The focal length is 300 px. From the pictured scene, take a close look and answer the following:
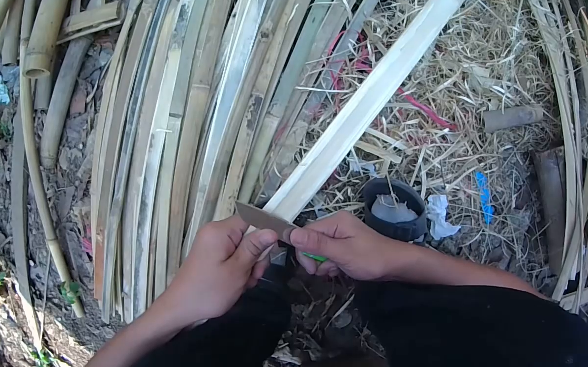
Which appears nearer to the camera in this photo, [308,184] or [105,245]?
[308,184]

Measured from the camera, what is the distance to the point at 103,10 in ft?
1.447

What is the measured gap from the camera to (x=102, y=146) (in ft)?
1.656

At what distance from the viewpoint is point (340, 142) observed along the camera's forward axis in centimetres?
27.3

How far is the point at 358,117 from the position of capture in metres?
0.270

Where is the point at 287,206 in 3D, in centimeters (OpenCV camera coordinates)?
(-0.6, 2.2, 28.2)

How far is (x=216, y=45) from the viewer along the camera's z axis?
18.51 inches

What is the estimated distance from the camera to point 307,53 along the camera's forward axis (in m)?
0.482

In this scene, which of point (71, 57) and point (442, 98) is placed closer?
point (442, 98)

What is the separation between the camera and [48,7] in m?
0.394

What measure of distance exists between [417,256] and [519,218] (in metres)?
0.356

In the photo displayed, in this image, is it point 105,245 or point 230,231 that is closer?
point 230,231

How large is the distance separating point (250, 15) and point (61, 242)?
707mm

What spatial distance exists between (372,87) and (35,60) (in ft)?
2.044

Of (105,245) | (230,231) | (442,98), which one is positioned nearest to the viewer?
(230,231)

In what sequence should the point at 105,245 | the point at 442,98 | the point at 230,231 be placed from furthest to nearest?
the point at 105,245, the point at 442,98, the point at 230,231

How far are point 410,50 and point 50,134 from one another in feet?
2.425

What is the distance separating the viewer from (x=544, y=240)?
0.460m

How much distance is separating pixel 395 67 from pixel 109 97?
1.679ft

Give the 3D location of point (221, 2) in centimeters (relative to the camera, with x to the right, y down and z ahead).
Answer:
(-12.6, -32.2, 45.9)

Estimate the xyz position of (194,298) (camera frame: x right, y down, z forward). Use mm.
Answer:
(-83, 97, 233)

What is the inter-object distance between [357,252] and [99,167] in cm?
51.5

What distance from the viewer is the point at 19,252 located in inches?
24.51
